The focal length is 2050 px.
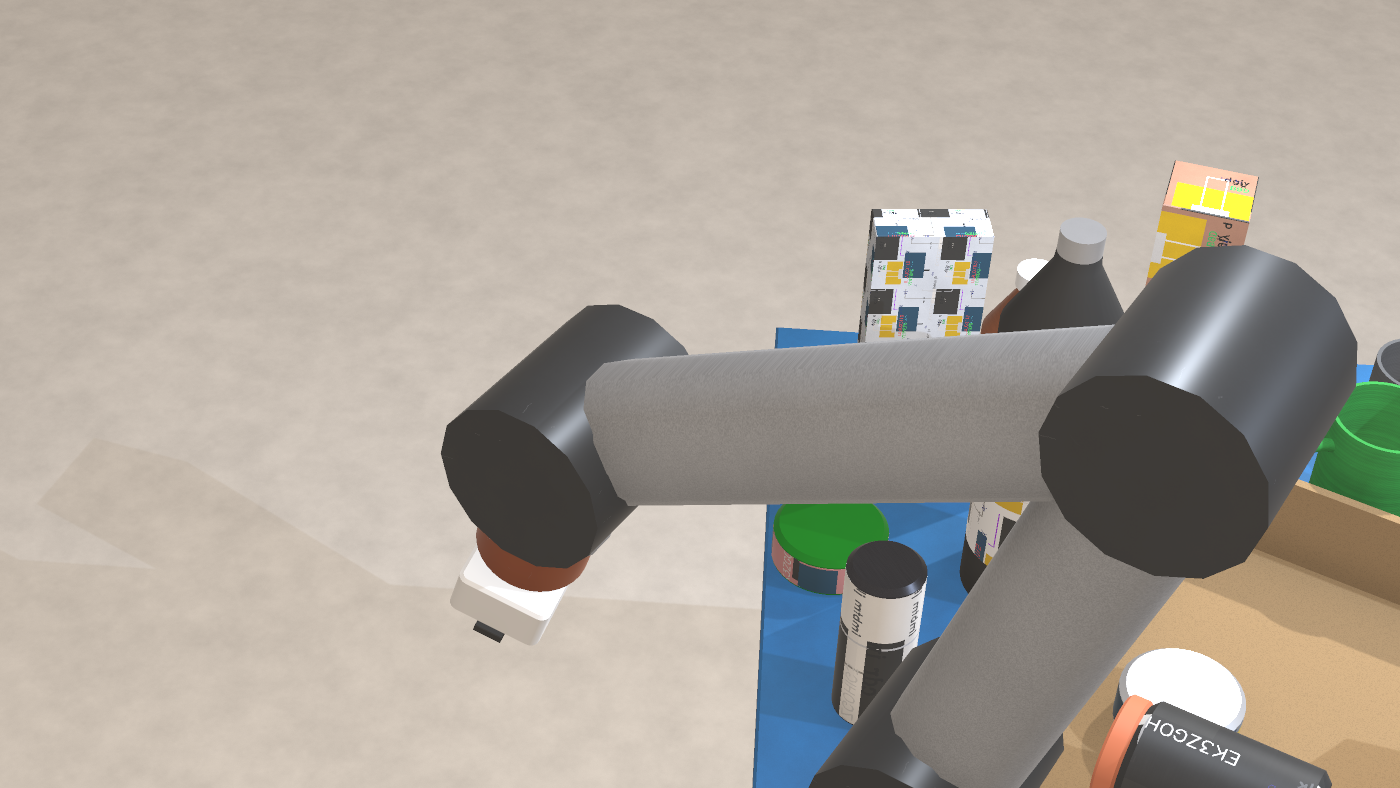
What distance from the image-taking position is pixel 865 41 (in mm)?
3880

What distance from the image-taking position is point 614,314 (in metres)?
1.147

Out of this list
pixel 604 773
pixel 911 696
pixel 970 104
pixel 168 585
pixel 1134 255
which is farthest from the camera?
pixel 970 104

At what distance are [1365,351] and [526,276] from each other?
4.321ft

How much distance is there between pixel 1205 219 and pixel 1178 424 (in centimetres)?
74.9

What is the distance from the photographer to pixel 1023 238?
3.395 meters

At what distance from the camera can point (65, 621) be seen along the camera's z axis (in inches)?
104.43

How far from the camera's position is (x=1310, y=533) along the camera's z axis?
59.47 inches

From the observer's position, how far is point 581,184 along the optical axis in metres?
3.474

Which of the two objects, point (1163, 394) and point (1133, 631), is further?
point (1133, 631)

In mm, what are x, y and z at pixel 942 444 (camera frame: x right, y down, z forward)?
(112, 23, 948)

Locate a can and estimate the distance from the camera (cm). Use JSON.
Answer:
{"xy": [822, 542], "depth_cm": 148.8}

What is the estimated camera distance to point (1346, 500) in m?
1.483

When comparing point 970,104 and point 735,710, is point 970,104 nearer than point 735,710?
No

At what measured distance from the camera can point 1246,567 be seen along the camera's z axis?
1529 millimetres

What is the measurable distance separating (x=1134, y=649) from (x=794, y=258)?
191.8 centimetres

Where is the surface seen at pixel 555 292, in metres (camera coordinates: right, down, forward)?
(-0.228, -0.160, 3.236)

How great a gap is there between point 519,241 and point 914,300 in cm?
180.4
